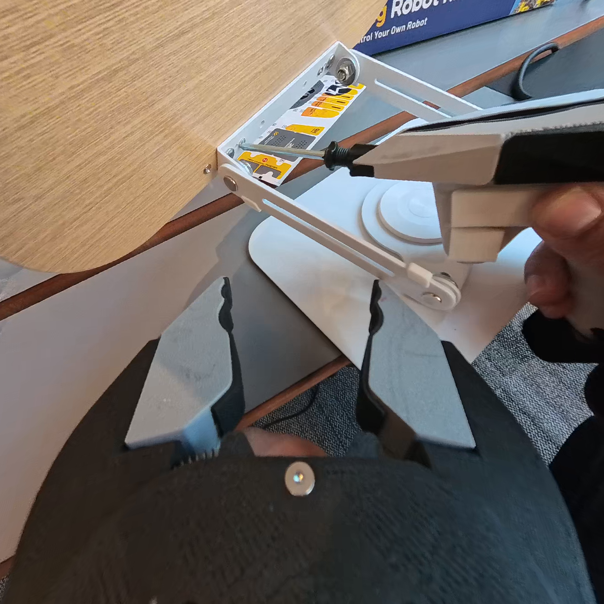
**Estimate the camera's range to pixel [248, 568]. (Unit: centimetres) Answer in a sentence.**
Measured from the camera, pixel [248, 568] is 4.0 centimetres away.

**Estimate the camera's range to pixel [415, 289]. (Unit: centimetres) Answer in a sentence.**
Measured from the camera, pixel [415, 289] is 13.8 centimetres away.

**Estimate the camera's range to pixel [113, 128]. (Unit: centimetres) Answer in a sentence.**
Measured from the camera, pixel [113, 128] is 8.5 centimetres away.

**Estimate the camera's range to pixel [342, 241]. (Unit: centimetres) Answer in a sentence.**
Measured from the camera, pixel [342, 241] is 14.0 centimetres away.

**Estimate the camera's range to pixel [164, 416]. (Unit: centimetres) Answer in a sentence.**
Measured from the camera, pixel [164, 416] is 6.5 centimetres away.

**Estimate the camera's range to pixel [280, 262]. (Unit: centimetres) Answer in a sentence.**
Measured from the camera, pixel [280, 262] is 18.3 centimetres away.

